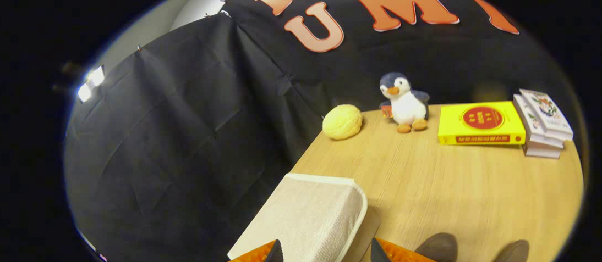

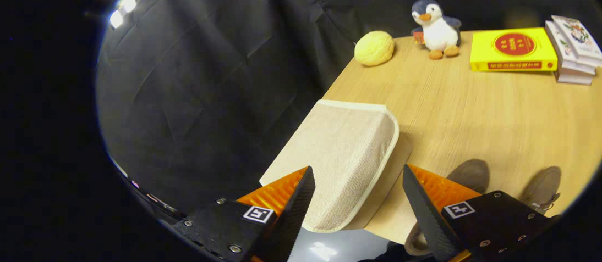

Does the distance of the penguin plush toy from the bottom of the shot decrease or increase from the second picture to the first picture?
decrease
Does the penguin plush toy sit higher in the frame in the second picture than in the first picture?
yes
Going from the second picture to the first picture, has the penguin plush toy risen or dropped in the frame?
dropped
